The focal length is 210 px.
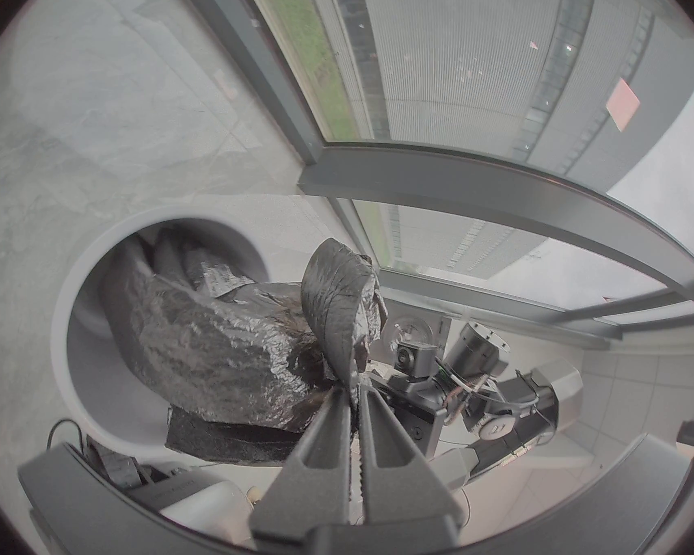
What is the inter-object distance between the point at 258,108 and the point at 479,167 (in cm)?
56.6

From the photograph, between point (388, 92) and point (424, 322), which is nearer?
point (388, 92)

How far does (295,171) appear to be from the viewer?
57.2 cm

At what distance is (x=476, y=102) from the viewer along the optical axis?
1.055 ft

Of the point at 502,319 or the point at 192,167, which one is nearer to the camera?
the point at 192,167

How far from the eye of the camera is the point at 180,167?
10.94 inches

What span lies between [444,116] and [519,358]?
2576 mm

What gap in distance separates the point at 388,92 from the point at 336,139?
0.765ft

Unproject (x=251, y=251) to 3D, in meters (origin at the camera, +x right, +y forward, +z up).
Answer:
(-0.098, 0.205, 0.026)

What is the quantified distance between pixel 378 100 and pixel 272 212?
1.285 feet

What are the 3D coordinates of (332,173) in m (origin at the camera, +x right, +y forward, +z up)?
(-0.043, 0.567, 0.298)

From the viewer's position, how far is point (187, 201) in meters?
0.312

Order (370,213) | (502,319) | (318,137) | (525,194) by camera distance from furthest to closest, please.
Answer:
(502,319), (370,213), (318,137), (525,194)

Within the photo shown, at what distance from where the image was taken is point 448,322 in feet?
6.100

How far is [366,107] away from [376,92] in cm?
5.3

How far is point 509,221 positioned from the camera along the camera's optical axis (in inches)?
17.35

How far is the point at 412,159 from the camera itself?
0.511 m

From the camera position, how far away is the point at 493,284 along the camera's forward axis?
150.4 centimetres

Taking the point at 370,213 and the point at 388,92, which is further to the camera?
the point at 370,213

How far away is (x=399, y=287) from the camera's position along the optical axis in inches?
75.26

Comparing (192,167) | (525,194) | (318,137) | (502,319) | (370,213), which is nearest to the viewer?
(192,167)

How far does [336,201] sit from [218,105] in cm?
55.0

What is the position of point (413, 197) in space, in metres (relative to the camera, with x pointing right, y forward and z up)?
(0.169, 0.504, 0.204)
